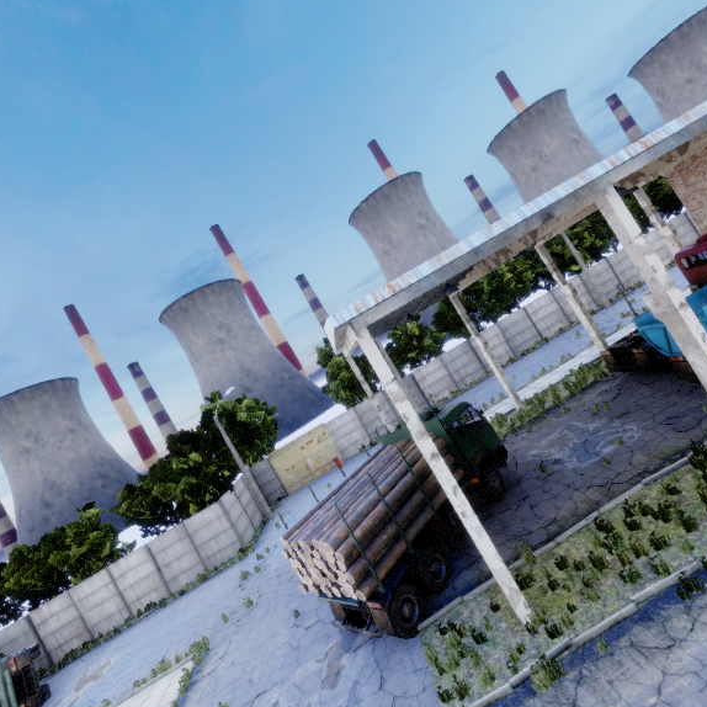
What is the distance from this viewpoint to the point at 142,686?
53.4ft

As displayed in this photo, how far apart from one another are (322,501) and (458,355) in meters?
25.4

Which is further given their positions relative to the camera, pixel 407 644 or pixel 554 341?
pixel 554 341

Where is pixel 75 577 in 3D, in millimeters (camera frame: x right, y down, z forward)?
(-18257, 14657, 26038)

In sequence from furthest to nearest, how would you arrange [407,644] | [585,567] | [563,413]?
1. [563,413]
2. [407,644]
3. [585,567]

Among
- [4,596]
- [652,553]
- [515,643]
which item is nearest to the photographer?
[652,553]

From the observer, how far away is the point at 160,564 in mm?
26104

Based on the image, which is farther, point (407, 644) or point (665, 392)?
point (665, 392)

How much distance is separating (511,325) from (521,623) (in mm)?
30342

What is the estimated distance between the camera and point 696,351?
32.0 feet

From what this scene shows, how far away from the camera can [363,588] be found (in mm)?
10143

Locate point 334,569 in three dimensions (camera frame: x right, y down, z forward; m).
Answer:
(-0.51, 5.69, 10.55)

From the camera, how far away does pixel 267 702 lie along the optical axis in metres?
11.5

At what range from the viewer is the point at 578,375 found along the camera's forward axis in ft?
74.4

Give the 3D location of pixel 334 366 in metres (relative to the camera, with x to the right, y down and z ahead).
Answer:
(-2.12, 1.38, 43.47)

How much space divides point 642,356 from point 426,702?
15.8 metres

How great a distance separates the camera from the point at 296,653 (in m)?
13.0

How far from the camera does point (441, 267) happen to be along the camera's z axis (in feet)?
29.4

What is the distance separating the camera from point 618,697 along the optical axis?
692 centimetres

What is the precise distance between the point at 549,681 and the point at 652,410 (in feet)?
36.9

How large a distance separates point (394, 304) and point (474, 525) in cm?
535

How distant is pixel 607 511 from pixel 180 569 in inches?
1007

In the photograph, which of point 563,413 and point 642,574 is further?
point 563,413
